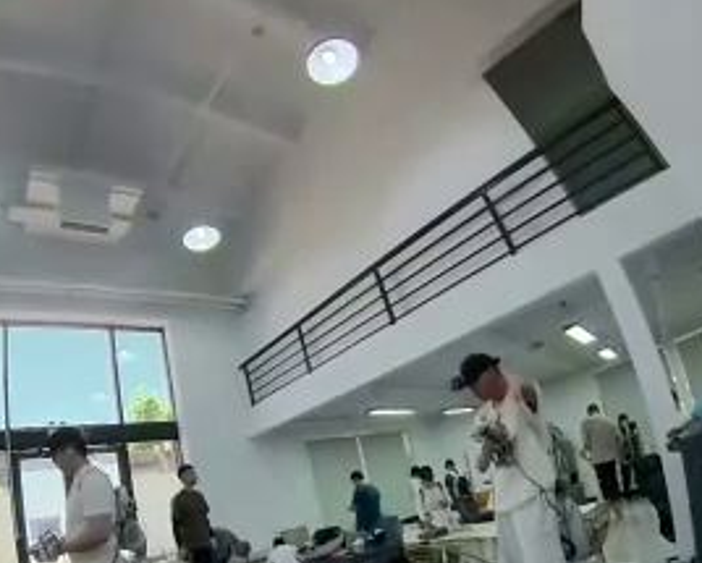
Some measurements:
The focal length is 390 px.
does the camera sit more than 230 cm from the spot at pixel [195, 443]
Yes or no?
Yes.
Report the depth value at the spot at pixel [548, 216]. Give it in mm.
Roughly 3815 mm.
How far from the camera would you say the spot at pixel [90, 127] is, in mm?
Roughly 4191 mm.
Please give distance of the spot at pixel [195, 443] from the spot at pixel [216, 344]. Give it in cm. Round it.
Roughly 174 cm.
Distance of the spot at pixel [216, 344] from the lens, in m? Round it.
Roughly 6.05 m.
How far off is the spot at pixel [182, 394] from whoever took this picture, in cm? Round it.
Roughly 516 cm.
